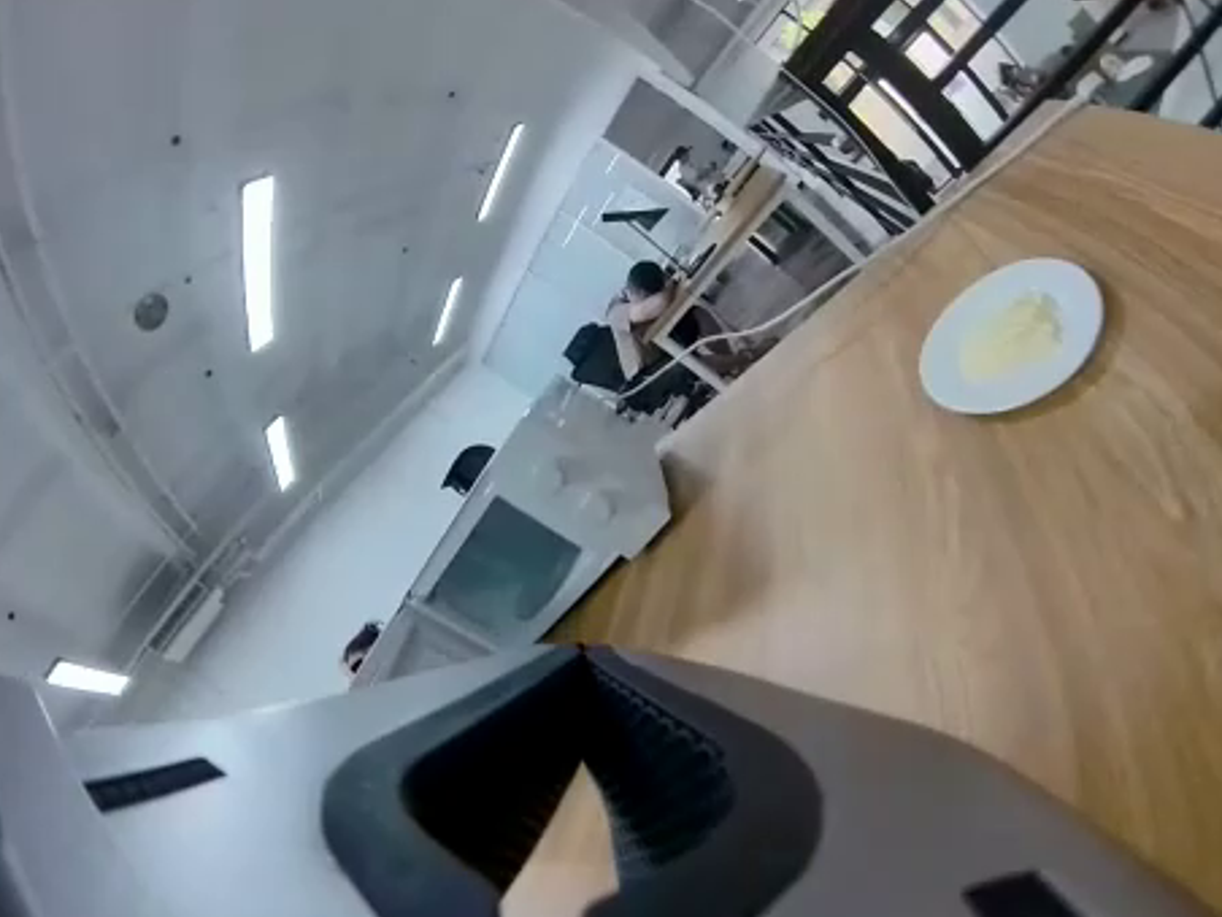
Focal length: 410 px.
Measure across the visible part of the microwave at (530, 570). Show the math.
Actual size ≈ 23.0 cm
Edges: (458, 517), (573, 602)
Size in the image = √((573 - 458)² + (602 - 517)²) = 143 px
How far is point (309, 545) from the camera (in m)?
4.448
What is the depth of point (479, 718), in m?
0.071
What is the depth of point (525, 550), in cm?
64.8
